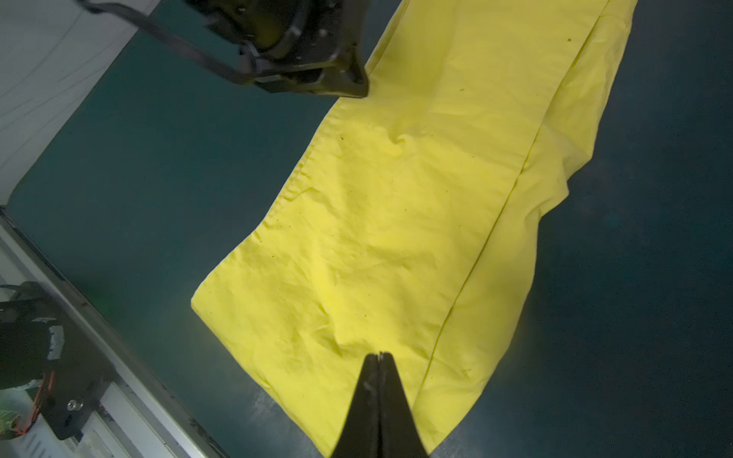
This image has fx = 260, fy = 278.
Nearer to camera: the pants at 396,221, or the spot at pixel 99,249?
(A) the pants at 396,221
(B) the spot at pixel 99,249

(A) the pants at 396,221

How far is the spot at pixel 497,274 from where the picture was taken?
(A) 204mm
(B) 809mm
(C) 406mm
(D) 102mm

(A) 204mm

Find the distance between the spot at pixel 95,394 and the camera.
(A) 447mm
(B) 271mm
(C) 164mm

(B) 271mm

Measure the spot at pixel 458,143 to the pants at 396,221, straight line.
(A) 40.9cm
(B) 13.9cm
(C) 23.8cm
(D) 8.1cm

(D) 8.1cm

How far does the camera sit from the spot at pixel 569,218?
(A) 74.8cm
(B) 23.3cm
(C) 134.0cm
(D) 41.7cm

(B) 23.3cm

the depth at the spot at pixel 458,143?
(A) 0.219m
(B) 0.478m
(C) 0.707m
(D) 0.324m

(A) 0.219m

